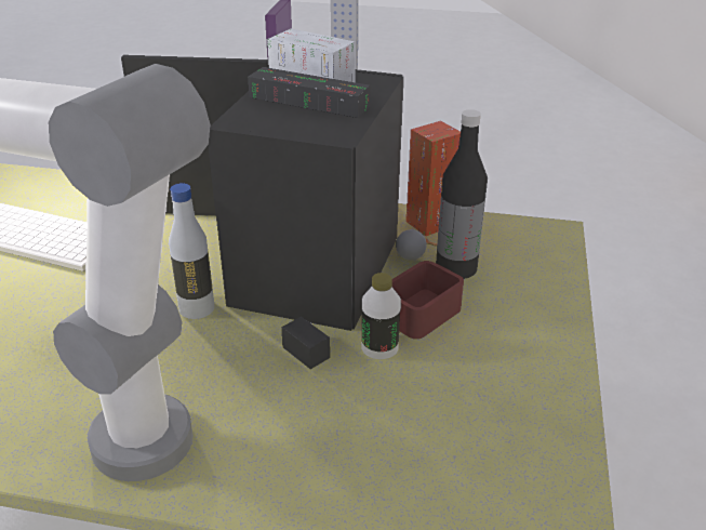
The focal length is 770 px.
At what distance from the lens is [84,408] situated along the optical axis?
43.50 inches

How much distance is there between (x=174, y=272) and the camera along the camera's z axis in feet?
4.05

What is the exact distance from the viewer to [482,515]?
3.141ft

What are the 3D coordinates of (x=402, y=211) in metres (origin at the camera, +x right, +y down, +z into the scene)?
(0.102, -0.109, 1.569)

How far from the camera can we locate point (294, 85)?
1171mm

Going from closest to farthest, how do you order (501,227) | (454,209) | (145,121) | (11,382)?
1. (145,121)
2. (11,382)
3. (454,209)
4. (501,227)

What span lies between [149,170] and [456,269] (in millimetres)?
757

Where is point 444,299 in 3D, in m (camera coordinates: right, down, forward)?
(0.148, 0.055, 1.239)

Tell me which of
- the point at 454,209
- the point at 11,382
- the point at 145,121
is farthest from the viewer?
the point at 454,209

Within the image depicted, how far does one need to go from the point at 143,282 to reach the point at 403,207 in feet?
2.71

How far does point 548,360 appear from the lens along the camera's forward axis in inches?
47.05

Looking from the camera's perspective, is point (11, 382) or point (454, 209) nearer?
point (11, 382)

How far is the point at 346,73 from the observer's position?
1230 mm

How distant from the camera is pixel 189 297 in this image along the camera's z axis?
1.25m

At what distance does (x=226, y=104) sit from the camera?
4.613ft

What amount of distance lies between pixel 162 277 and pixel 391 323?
1.502ft

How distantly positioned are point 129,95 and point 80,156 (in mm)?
73

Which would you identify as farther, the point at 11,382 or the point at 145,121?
the point at 11,382

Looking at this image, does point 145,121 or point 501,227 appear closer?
point 145,121

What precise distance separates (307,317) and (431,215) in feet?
1.17

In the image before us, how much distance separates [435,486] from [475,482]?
0.05 meters

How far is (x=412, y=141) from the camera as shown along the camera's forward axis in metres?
1.43

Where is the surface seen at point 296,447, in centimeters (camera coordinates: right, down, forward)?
(-7.7, 24.8, 104.7)
